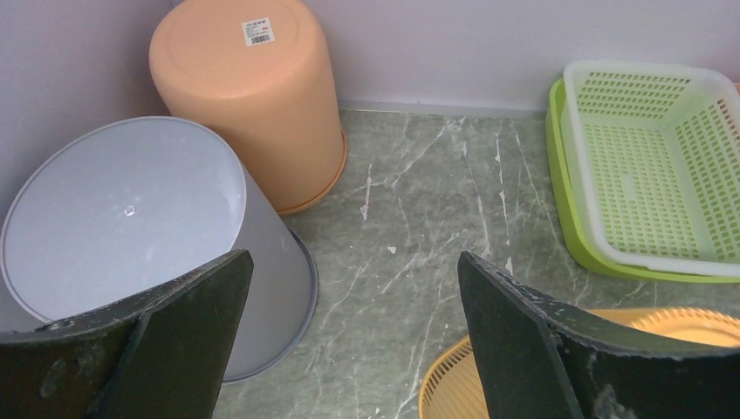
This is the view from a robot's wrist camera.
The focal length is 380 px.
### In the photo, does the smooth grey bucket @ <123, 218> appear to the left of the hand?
yes

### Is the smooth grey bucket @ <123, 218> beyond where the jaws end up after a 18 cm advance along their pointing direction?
no

